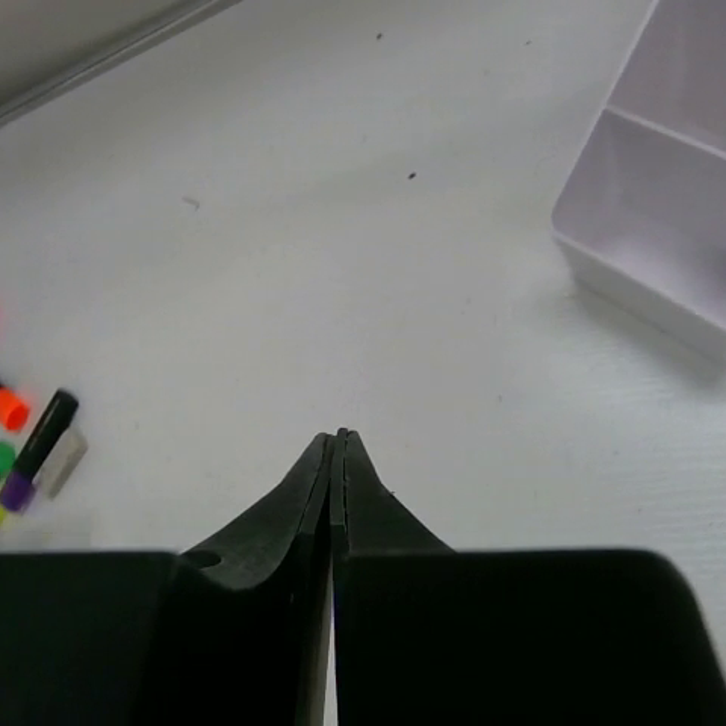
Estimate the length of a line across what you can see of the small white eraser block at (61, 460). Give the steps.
Actual size ≈ 5.7 cm
Opposite edges: (41, 492), (80, 433)
Size in the image = √((80 − 41)² + (492 − 433)²) = 71 px
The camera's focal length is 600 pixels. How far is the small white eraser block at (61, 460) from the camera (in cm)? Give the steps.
Distance = focal length × actual size / size in the image = 600 × 5.7 / 71 = 48.2 cm
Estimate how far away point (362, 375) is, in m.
0.365
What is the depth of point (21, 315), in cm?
53.2
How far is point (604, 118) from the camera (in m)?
0.233
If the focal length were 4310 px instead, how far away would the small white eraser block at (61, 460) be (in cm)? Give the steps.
Distance = focal length × actual size / size in the image = 4310 × 5.7 / 71 = 346.0 cm
